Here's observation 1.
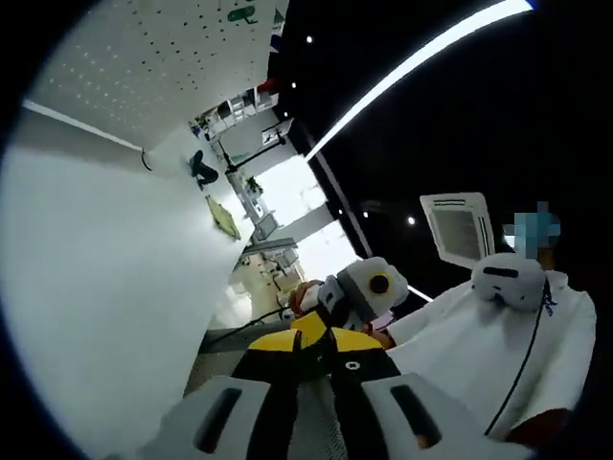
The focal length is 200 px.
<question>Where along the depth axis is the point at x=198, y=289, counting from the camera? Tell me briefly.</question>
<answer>That's 0.374 m.</answer>
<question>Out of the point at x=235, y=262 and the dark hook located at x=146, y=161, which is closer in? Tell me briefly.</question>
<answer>It's the dark hook located at x=146, y=161.</answer>
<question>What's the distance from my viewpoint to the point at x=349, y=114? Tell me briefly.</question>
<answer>I'd estimate 2.504 m.</answer>
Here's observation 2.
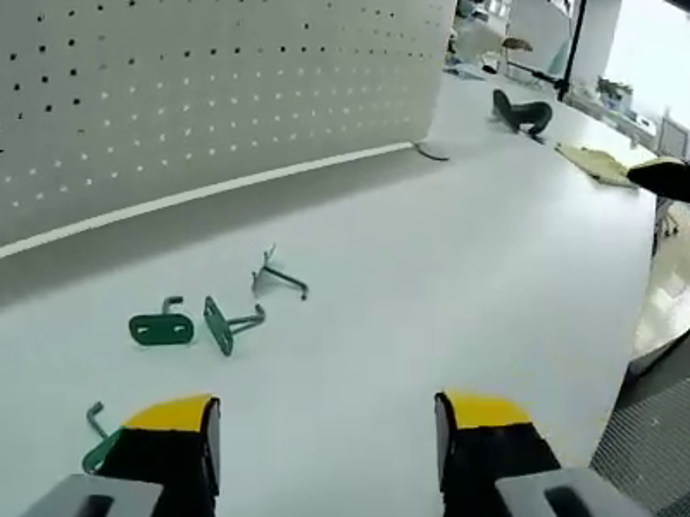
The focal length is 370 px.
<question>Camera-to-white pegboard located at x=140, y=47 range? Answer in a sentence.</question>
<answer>The camera is 0.228 m from the white pegboard located at x=140, y=47.</answer>
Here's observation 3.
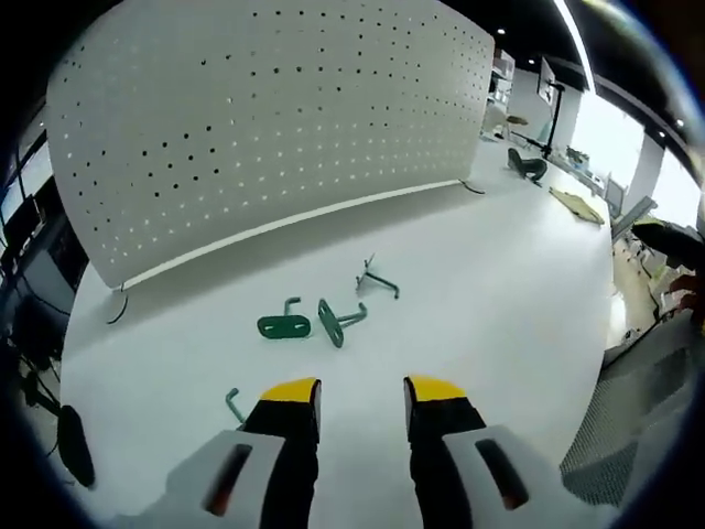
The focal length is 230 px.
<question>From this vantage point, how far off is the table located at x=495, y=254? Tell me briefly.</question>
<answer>Roughly 0.290 m from the viewpoint.</answer>
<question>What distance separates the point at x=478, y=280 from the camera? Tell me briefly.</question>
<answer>Around 0.250 m.</answer>
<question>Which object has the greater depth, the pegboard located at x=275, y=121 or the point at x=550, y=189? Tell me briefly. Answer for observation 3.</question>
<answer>Looks like the point at x=550, y=189.</answer>
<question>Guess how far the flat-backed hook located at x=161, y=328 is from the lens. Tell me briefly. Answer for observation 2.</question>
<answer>It's about 0.215 m away.</answer>
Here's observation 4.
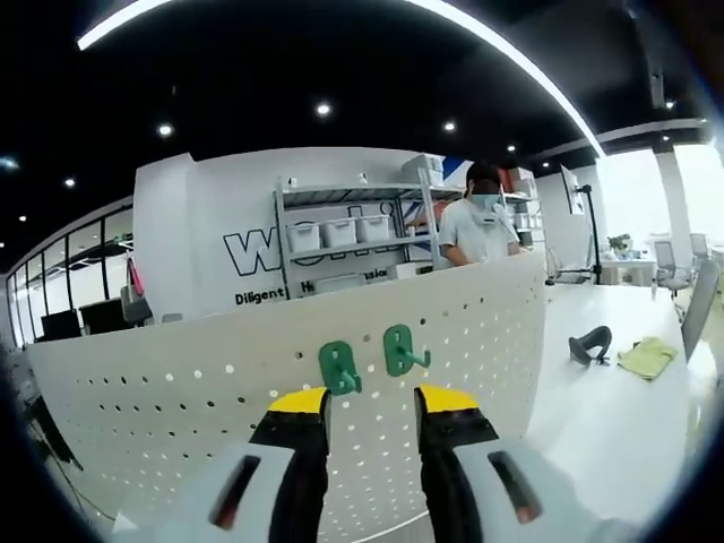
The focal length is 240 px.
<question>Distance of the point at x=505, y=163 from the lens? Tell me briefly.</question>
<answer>That's 3.849 m.</answer>
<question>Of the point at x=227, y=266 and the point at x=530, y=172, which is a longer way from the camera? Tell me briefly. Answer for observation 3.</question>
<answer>The point at x=530, y=172, it's more distant.</answer>
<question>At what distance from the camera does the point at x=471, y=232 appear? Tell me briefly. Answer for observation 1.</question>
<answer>About 1.632 m from the camera.</answer>
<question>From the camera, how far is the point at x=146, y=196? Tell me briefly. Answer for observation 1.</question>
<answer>That's 0.318 m.</answer>
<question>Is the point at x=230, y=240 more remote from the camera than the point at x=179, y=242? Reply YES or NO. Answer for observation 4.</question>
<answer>YES</answer>
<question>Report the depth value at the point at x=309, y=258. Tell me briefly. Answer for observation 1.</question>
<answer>Its depth is about 5.722 m.</answer>
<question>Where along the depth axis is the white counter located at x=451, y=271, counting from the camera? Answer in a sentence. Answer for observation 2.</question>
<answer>The camera is 0.336 m from the white counter located at x=451, y=271.</answer>
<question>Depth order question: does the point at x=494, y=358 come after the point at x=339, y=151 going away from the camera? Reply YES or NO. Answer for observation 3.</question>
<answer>NO</answer>
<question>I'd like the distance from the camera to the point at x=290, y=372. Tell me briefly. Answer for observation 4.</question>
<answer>Roughly 0.153 m.</answer>
